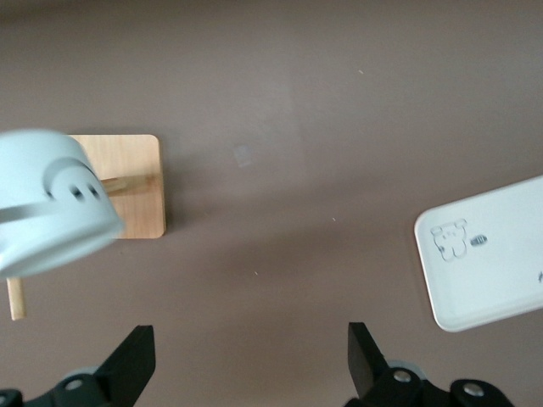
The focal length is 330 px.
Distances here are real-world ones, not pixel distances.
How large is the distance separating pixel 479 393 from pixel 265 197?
1.436ft

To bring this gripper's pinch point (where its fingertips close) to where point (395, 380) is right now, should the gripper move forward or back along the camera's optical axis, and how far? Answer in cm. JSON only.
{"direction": "back", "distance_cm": 6.2}

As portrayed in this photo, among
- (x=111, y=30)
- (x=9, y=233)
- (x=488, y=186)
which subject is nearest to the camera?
(x=9, y=233)

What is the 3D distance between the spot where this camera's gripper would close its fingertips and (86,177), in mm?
180

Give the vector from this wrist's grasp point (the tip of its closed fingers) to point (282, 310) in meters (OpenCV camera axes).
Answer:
(0.024, 0.111, 0.385)

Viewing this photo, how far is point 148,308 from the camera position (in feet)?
1.782

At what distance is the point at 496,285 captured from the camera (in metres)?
0.546

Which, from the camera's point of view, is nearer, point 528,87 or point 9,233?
point 9,233

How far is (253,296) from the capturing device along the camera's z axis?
1.784ft

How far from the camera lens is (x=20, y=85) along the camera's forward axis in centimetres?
48.4

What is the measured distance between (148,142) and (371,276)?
1.350 feet

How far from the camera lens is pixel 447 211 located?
525mm

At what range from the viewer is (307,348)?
0.561 metres

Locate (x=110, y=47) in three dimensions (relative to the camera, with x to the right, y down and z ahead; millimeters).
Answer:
(-240, -234, 479)

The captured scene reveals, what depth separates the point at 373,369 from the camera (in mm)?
113

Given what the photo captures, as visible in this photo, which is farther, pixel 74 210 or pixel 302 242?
pixel 302 242

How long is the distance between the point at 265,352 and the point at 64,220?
16.92 inches

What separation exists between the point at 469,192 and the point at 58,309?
2.289 feet

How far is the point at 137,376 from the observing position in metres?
0.132

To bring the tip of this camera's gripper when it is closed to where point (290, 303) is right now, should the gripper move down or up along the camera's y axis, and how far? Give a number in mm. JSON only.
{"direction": "down", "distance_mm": 99}

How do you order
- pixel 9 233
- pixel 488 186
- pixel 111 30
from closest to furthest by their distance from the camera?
pixel 9 233 → pixel 111 30 → pixel 488 186

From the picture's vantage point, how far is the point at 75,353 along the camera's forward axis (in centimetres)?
55.4

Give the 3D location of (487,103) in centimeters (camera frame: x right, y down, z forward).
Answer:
(32.9, -16.0, 50.3)

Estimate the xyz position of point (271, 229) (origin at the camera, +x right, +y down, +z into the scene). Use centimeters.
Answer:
(-0.5, 3.5, 52.7)

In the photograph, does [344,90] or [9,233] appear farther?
[344,90]

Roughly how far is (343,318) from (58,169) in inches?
18.53

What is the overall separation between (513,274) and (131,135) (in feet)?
2.145
